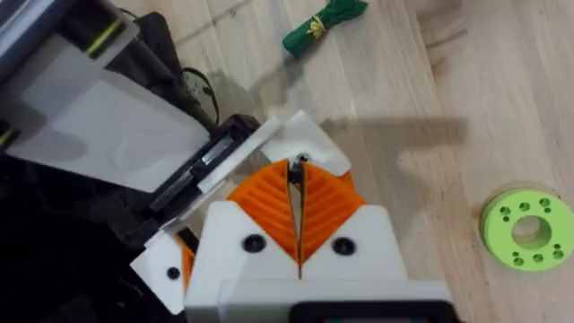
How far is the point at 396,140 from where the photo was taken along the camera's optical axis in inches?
14.96

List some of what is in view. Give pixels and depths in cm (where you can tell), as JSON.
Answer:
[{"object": "lime-green ring disc", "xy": [526, 228]}, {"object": "white holder", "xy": [300, 135], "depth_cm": 21.8}]

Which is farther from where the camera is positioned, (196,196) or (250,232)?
(196,196)

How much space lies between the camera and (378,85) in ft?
1.239

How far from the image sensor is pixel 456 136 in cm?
36.8

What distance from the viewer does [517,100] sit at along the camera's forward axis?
1.158ft

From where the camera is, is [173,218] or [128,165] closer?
[128,165]

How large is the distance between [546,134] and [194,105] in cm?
36.3

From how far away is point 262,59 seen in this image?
0.400m

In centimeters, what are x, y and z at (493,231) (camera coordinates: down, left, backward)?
(8.0, -21.7, -35.1)

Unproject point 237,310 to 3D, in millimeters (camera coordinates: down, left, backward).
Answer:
(51, 18, -108)

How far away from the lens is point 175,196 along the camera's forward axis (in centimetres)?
22.9

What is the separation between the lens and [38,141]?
15.0cm

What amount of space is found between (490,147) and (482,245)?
4.42 inches

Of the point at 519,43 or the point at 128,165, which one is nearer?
the point at 128,165

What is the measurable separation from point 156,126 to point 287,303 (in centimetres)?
12.6

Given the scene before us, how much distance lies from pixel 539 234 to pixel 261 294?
37.9cm

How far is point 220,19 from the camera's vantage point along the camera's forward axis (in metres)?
0.406
